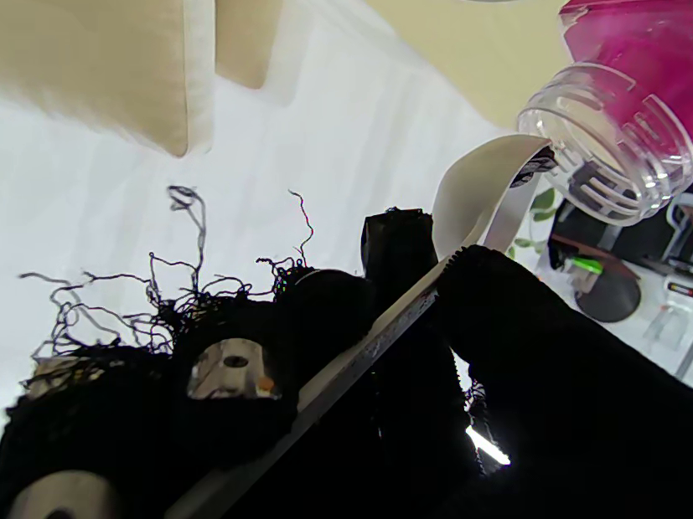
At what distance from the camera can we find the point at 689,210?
2.235 m

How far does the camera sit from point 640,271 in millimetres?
2631

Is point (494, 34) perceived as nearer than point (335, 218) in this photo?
Yes

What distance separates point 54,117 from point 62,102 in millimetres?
15

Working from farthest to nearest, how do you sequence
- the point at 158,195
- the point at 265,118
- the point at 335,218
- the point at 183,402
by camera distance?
the point at 335,218 → the point at 265,118 → the point at 158,195 → the point at 183,402

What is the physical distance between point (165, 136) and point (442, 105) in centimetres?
50.0

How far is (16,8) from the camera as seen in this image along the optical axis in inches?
13.53

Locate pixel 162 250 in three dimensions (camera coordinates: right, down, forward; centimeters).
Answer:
(-20.0, -1.0, 48.6)

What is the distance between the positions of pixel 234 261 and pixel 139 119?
0.196 meters

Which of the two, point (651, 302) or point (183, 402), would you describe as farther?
point (651, 302)

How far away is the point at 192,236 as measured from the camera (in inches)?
19.96

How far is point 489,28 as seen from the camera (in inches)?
21.20

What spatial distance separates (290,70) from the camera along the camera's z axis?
1.784ft

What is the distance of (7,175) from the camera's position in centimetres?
37.0

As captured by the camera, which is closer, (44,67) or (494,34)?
(44,67)

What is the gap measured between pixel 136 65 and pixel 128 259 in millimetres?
189

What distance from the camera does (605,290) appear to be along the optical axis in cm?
279.5

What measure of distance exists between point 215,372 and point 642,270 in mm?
3039

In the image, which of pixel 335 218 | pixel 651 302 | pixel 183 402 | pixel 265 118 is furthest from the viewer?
pixel 651 302

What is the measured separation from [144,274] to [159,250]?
0.029 metres

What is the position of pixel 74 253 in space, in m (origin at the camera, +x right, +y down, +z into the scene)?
(-0.260, -0.006, 0.424)

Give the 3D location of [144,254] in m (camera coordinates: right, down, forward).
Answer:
(-0.213, -0.006, 0.472)

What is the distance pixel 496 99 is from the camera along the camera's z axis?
75.7cm
